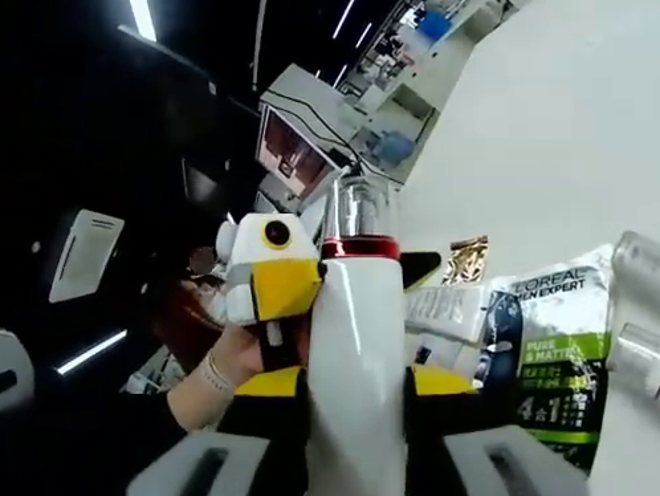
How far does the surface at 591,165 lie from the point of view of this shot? 15.8 cm.
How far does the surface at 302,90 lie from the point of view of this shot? 418.5 cm.
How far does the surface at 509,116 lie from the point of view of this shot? 33.0 cm.
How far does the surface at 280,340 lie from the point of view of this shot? 20.6 cm.
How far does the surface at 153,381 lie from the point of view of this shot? 418.9 cm.
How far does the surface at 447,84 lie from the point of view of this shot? 223.9 cm.
